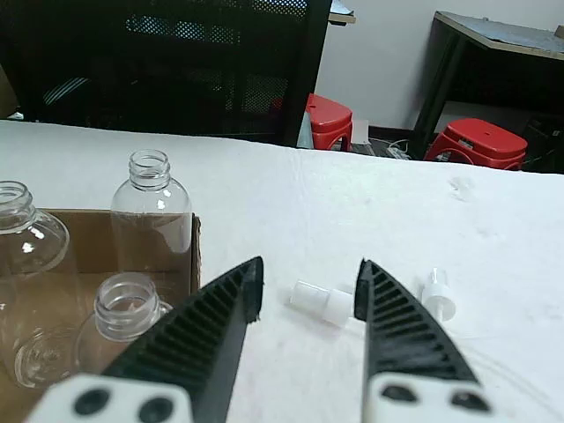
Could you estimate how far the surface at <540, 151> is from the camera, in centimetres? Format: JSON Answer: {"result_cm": 185.8}
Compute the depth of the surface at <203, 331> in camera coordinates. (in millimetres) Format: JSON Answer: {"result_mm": 98}
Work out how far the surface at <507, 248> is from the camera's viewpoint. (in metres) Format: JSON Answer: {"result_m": 0.432}
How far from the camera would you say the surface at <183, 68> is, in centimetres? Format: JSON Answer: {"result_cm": 61.4}
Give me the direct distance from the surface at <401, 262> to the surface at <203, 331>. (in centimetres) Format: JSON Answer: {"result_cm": 31.1}
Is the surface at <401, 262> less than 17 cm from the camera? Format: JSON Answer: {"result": false}
